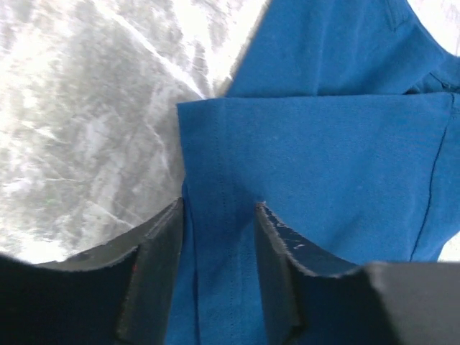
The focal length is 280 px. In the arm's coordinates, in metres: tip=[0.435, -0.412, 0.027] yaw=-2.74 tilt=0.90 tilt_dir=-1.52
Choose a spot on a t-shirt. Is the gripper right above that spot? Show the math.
T-shirt: pixel (323, 165)
Where the gripper would land: (217, 207)
Offset right in the image ~ 0.066 m
Offset up in the image ~ 0.023 m
Image right, in the arm's axes = (cos(yaw), sin(yaw)) = (cos(-2.74), sin(-2.74)) = (-0.920, -0.391)
Image up, in the arm's axes = (-sin(yaw), cos(yaw)) = (0.391, -0.920)
Move = offset right * image right + offset up * image up = 0.066 * (-0.920, -0.391) + 0.023 * (0.391, -0.920) = (-0.052, -0.047) m
New position = tip + move = (0.435, -0.412) + (-0.052, -0.047) = (0.383, -0.459) m
Length of the move = sqrt((-0.052)**2 + (-0.047)**2) = 0.070 m
Lined up (within 0.02 m)? 0.070 >= 0.02, so no
